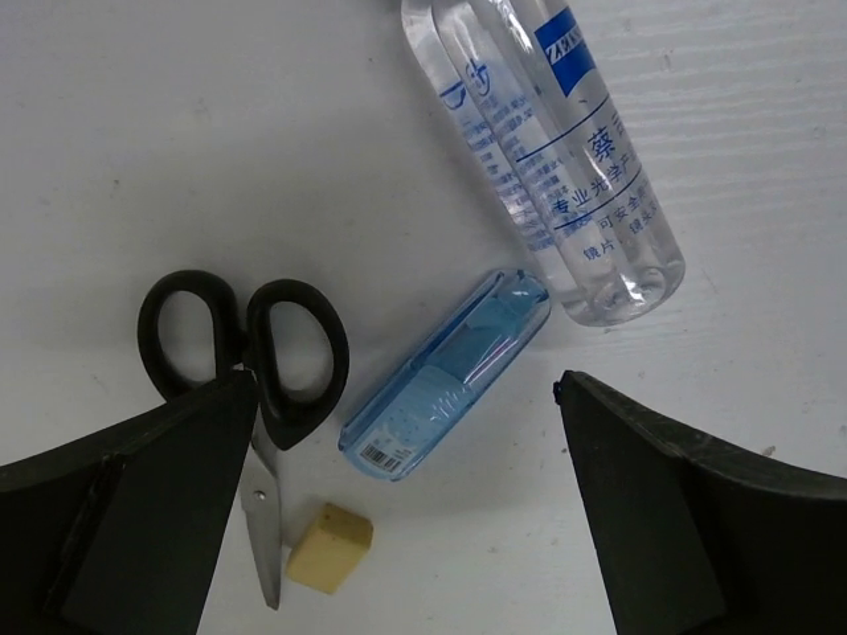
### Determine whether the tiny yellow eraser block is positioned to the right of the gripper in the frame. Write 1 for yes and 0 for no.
0

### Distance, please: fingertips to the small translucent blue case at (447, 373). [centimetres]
Approx. 1.2 centimetres

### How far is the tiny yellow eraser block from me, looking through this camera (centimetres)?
Approx. 19.1 centimetres

